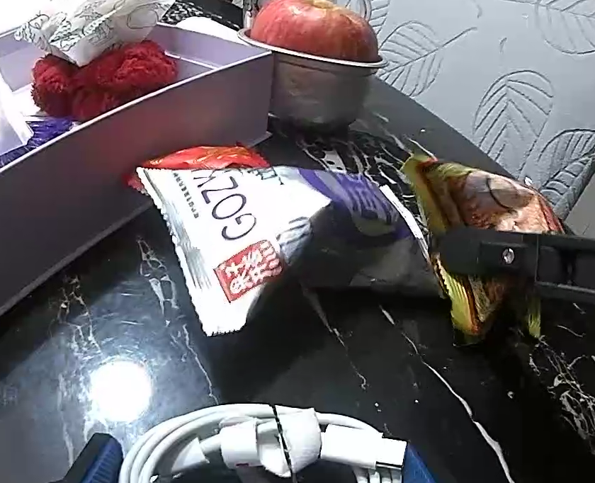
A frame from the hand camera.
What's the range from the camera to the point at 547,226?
160 millimeters
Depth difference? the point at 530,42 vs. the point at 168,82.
130 millimeters
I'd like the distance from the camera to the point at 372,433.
109 millimeters
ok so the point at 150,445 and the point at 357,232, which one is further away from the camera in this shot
the point at 357,232
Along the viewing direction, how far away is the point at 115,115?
161 millimeters
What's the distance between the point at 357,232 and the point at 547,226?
82 millimeters
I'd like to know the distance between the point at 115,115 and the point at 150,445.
127 millimeters
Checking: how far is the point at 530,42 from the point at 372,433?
446 millimeters
